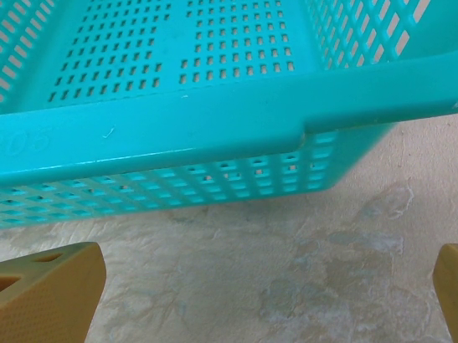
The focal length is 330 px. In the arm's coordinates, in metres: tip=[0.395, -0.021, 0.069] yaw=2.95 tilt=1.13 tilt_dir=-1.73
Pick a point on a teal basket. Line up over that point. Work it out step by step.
Teal basket: at (177, 73)
Where the gripper would land: (278, 303)
Gap right in the image ≈ -0.065 m
Gap up in the image ≈ 0.142 m
Image right, in the arm's axes = (cos(yaw), sin(yaw)) = (cos(2.95), sin(2.95)) = (-0.982, 0.190)
Image up, in the arm's axes = (-sin(yaw), cos(yaw)) = (-0.190, -0.982)
Move = gap right * image right + gap up * image up = -0.065 * (-0.982, 0.190) + 0.142 * (-0.190, -0.982) = (0.037, -0.152) m
Goal = tip + move = (0.395, -0.021) + (0.037, -0.152) = (0.432, -0.173) m
Distance to move = sqrt(0.037^2 + (-0.152)^2) = 0.156 m
Lined up before moving (within 0.02 m)? 0.156 >= 0.02, so no
